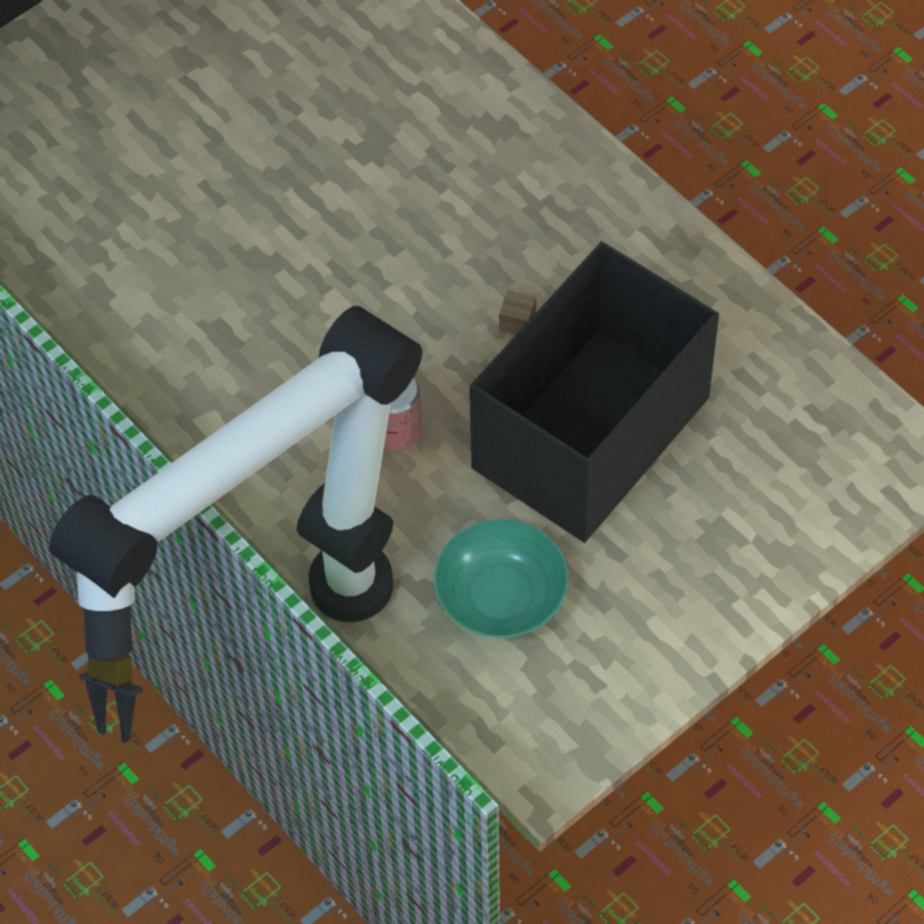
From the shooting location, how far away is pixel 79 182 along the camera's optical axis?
4086mm

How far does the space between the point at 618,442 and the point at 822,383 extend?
41.1 centimetres

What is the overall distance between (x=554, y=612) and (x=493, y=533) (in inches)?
6.15

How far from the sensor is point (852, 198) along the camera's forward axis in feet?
15.952

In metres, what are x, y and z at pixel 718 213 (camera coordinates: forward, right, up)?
(4.849, 0.462, 0.447)

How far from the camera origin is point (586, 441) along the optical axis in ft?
12.582

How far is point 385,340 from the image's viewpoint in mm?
3292

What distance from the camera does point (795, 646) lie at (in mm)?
4406

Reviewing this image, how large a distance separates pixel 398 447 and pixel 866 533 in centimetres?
66.8

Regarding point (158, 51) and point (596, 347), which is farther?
point (158, 51)

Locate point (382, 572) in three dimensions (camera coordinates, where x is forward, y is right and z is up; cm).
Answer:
(369.6, -11.0, -15.2)

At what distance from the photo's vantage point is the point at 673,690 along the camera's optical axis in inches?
143.18

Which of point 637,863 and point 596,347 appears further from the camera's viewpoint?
point 637,863

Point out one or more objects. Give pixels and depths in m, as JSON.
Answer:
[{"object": "cube", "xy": [516, 311], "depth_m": 3.900}]

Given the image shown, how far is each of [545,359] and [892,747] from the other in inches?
38.15

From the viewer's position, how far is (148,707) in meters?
4.369

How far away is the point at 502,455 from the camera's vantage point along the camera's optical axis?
146.47 inches
